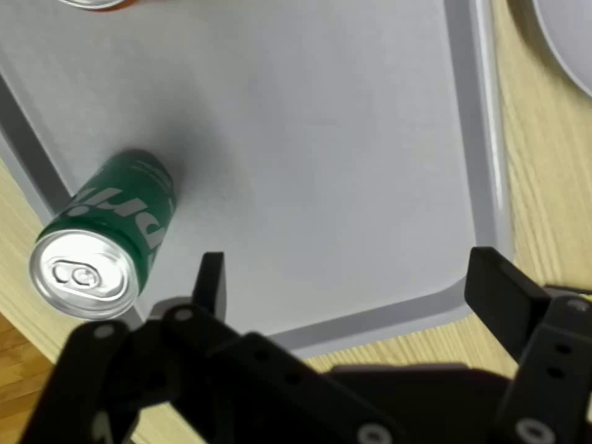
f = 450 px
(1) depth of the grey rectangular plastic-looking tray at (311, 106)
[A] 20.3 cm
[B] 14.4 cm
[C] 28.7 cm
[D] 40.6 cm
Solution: [C]
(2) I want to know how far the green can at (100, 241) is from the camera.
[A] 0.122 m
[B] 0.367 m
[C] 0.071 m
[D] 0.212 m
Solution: [D]
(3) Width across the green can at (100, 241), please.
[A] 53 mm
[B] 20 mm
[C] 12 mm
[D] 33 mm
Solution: [A]
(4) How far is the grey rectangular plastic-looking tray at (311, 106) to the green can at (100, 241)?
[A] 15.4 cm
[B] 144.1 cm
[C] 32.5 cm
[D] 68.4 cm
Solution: [A]
